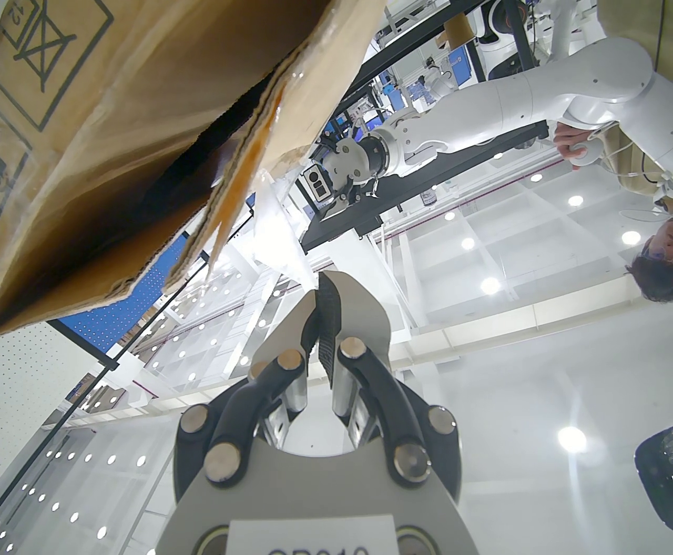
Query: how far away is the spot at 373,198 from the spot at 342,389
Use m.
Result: 0.833 m.
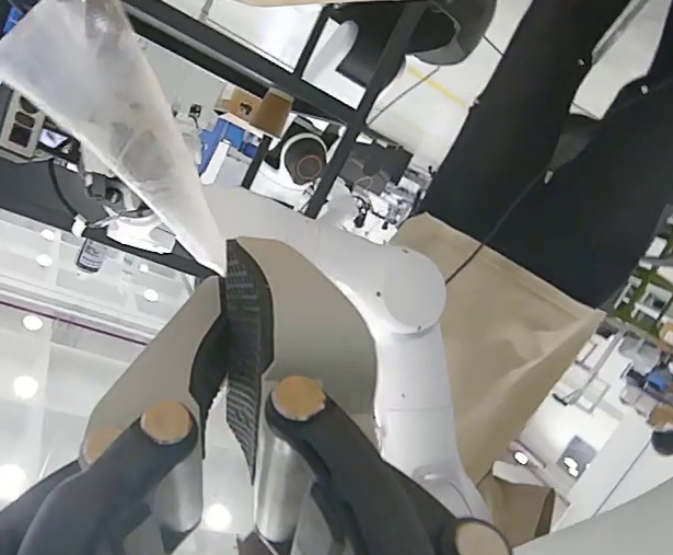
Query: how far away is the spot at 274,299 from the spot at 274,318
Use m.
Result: 0.004 m.
